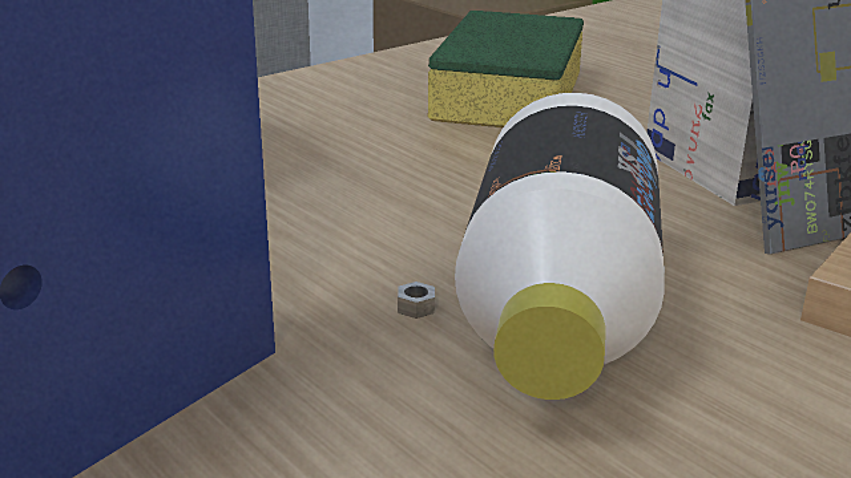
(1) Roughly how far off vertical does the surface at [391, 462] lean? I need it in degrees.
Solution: 90
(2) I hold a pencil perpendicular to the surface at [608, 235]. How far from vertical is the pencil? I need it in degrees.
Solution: 47
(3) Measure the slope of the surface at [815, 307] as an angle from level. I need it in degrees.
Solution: 90
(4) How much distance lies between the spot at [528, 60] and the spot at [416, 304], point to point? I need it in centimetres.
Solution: 20.7
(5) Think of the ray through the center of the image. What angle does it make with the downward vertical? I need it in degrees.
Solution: 63
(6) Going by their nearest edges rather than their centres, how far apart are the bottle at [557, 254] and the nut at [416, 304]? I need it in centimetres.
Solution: 1.8
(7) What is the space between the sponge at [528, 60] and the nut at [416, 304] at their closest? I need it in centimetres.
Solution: 18.0
